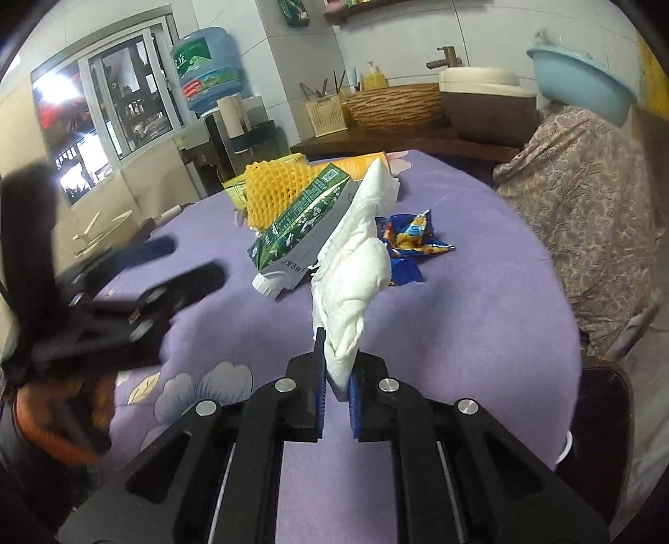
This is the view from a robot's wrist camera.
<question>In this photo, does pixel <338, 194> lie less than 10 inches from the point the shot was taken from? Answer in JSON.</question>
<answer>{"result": true}</answer>
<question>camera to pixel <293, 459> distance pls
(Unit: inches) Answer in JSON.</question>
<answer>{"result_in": 5.1}</answer>
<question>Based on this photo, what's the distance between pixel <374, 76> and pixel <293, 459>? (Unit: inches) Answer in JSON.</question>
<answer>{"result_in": 47.7}</answer>
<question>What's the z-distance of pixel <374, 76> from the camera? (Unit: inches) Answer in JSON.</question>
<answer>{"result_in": 33.8}</answer>
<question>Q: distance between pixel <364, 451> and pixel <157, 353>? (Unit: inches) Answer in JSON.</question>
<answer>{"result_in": 4.9}</answer>
